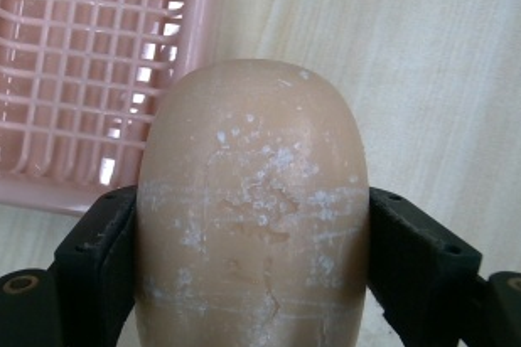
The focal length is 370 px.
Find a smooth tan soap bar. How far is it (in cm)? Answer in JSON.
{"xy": [252, 202], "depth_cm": 7.4}
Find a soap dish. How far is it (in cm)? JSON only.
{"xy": [9, 142], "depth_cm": 13.1}
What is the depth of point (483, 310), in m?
0.065
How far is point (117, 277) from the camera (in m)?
0.075
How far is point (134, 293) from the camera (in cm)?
8.6
